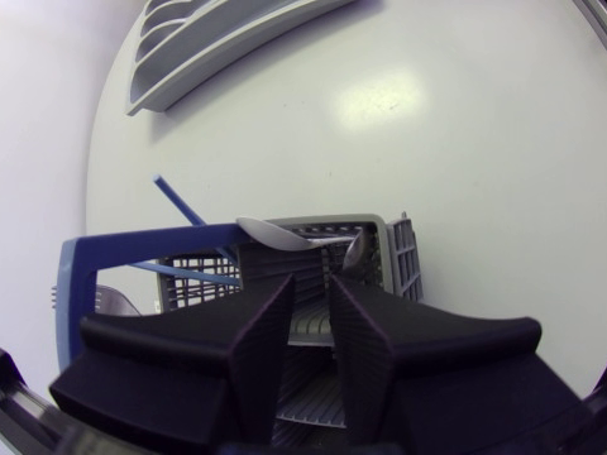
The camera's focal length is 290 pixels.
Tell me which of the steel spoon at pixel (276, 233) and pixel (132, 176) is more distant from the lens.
Pixel (132, 176).
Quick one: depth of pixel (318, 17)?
About 26.4 cm.
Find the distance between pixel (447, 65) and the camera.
About 20.4 cm.
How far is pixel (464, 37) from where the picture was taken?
About 19.5 cm.
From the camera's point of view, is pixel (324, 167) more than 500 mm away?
No.
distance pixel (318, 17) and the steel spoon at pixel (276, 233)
About 27.9 cm.
